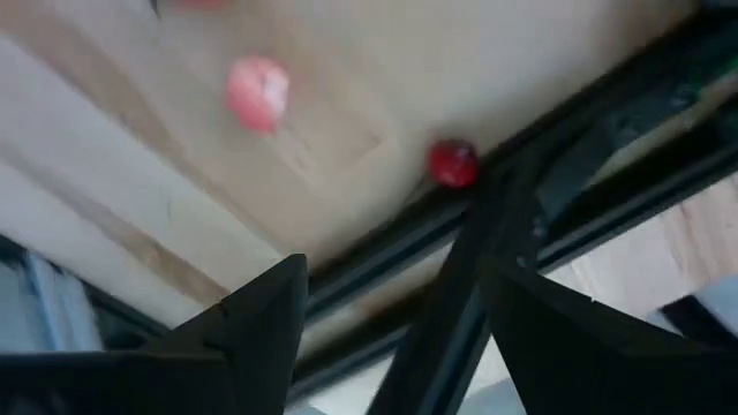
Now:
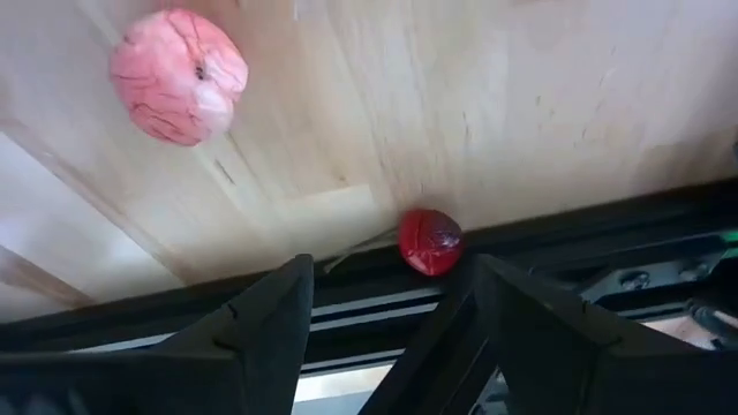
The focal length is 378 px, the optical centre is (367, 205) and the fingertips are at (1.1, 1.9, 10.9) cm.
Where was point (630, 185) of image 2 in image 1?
[596, 61]
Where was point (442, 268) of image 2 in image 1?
[467, 176]
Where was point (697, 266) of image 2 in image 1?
[676, 92]
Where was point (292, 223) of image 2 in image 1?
[353, 188]
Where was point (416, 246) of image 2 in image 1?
[444, 169]
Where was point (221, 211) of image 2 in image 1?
[303, 194]
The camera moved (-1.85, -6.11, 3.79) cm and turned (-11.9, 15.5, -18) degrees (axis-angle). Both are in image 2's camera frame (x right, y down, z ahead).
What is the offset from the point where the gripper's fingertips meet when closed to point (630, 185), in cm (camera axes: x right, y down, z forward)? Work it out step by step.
In image 1: (596, 61)
Lens distortion: small
Corrected for the turn = (596, 61) rotated by (11.9, -15.5, 18) degrees = (528, 52)
Parallax in y = 52 - 185 = -133 px
Pixels from centre = 52 - 205 = -153 px
Depth = (focal length · move down - pixels from centre · move ahead) / parallax = (378 · (-6.11) - (-153) · 3.79) / (-133) = (-2309.58 - (-579.87)) / (-133) = -1729.71 / (-133) = 13.0 cm
Right of the camera ≈ 9.2 cm
Down from the camera ≈ -0.7 cm
From the fingertips = (right, down, depth) - fingertips = (9.2, -0.7, 13.0) - (1.1, 1.9, 10.9) = (8.1, -2.6, 2.1) cm
Would the fingertips close on that exact spot? no
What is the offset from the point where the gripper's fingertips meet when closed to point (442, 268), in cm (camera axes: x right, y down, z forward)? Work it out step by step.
In image 1: (467, 176)
Lens distortion: small
Corrected for the turn = (467, 176) rotated by (11.9, -15.5, 18) degrees = (382, 115)
Parallax in y = 115 - 268 = -153 px
Pixels from centre = 115 - 205 = -90 px
Depth = (focal length · move down - pixels from centre · move ahead) / parallax = (378 · (-6.11) - (-90) · 3.79) / (-153) = (-2309.58 - (-341.1)) / (-153) = -1968.48 / (-153) = 12.9 cm
Right of the camera = (x - centre x) · depth / focal length = (442 - 367) · 12.9 / 378 = 2.6 cm
Down from the camera = (y - centre y) · depth / focal length = (268 - 205) · 12.9 / 378 = 2.1 cm
From the fingertips = (right, down, depth) - fingertips = (2.6, 2.1, 12.9) - (1.1, 1.9, 10.9) = (1.5, 0.2, 2.0) cm
Would the fingertips close on that exact spot? no
